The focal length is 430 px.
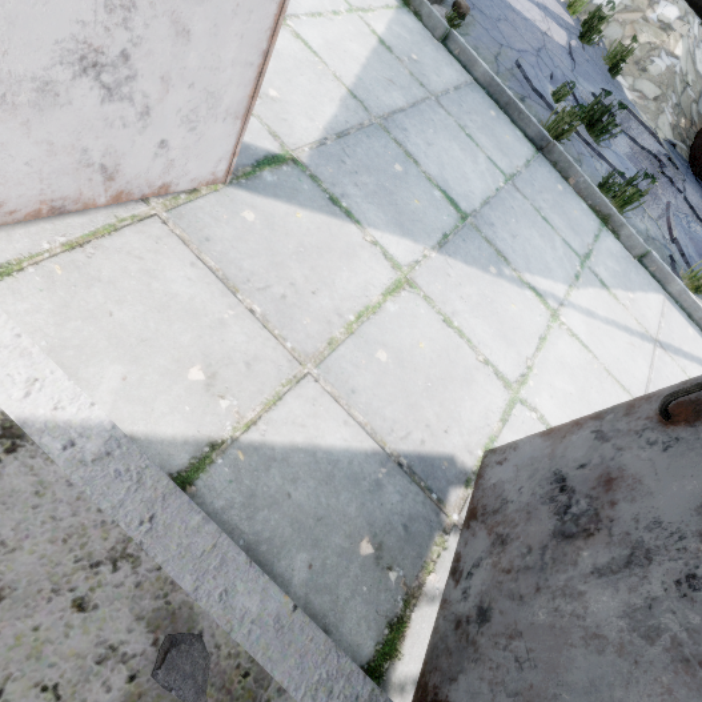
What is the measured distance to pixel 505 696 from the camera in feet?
3.89

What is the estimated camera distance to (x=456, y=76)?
4415 mm

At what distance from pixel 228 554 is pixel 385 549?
0.70 meters

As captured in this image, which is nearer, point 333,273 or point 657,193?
point 333,273

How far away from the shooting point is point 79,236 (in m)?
1.73

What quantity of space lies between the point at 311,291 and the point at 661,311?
12.9 ft

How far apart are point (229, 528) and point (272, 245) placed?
4.55 feet

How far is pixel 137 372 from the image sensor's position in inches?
62.9

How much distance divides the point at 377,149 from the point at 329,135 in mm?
389

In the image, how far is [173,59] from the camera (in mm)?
1424

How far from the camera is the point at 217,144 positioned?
6.15ft

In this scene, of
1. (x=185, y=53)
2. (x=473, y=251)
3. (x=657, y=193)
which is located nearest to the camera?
(x=185, y=53)

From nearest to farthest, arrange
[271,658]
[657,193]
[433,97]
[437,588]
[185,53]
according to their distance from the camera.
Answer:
[271,658]
[185,53]
[437,588]
[433,97]
[657,193]

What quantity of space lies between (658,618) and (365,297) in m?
1.79

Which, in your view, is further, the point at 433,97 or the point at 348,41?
the point at 433,97

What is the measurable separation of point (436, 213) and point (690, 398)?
2120mm

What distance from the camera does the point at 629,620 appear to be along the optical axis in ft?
3.52

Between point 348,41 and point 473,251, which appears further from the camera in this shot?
point 348,41

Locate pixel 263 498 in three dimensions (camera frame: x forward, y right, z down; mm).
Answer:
(1608, -343, 577)

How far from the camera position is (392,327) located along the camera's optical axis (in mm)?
2389

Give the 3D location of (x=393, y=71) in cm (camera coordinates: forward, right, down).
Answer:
(379, 35, -235)

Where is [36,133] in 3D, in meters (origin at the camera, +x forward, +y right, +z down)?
(1.32, -0.97, -0.66)

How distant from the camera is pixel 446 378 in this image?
2.42 meters
